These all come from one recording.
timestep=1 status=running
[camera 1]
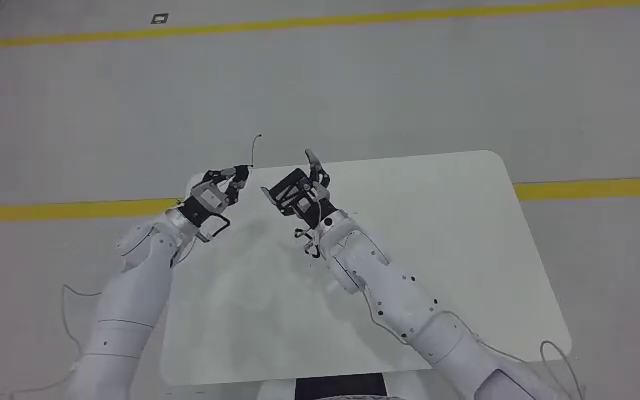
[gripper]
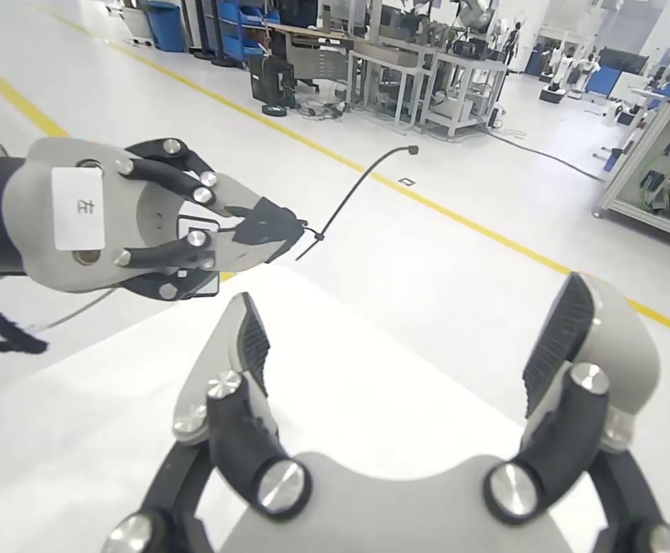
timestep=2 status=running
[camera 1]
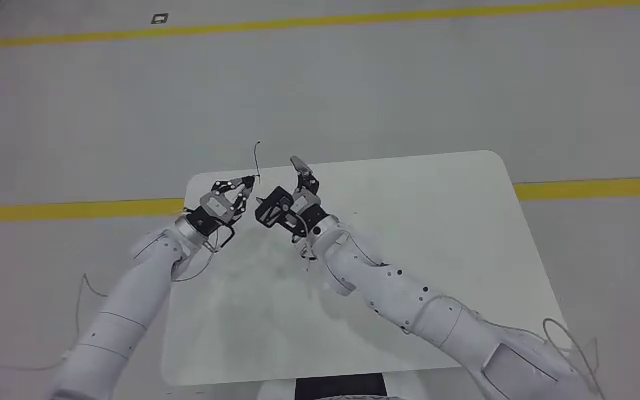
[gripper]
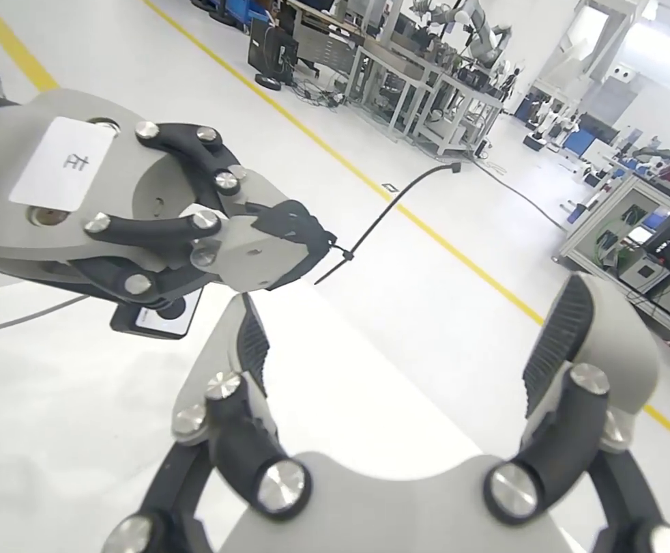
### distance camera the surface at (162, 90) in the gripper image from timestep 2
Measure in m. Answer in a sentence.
The surface at (162, 90) in the gripper image from timestep 2 is at a depth of 2.49 meters.

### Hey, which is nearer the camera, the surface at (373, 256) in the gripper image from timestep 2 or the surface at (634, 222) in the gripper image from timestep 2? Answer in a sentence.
Between the surface at (373, 256) in the gripper image from timestep 2 and the surface at (634, 222) in the gripper image from timestep 2, the one that comes first in depth is the surface at (373, 256) in the gripper image from timestep 2.

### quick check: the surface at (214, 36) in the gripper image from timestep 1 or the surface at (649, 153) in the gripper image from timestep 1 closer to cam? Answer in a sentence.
The surface at (214, 36) in the gripper image from timestep 1 and the surface at (649, 153) in the gripper image from timestep 1 differ in depth, and the closer of them is the surface at (649, 153) in the gripper image from timestep 1.

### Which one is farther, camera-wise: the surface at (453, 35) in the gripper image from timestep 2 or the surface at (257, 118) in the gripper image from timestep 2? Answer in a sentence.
Of the surface at (453, 35) in the gripper image from timestep 2 and the surface at (257, 118) in the gripper image from timestep 2, the one with the larger depth is the surface at (453, 35) in the gripper image from timestep 2.

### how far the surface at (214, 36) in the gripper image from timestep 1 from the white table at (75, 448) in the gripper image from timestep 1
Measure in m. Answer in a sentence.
Between the surface at (214, 36) in the gripper image from timestep 1 and the white table at (75, 448) in the gripper image from timestep 1, the distance is 5.89 meters.

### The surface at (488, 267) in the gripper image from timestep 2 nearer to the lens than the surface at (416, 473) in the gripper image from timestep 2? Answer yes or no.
No

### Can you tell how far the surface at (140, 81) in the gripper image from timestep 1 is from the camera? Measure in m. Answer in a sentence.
The distance between the lens and the surface at (140, 81) in the gripper image from timestep 1 is 3.78 meters.

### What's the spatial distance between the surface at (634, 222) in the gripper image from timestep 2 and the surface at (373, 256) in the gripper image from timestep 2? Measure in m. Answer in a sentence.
The real-world distance between the surface at (634, 222) in the gripper image from timestep 2 and the surface at (373, 256) in the gripper image from timestep 2 is approximately 2.38 meters.

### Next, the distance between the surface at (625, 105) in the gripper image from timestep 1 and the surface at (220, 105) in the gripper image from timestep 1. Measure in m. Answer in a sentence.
As the crow flies, the surface at (625, 105) in the gripper image from timestep 1 to the surface at (220, 105) in the gripper image from timestep 1 is 6.37 meters.

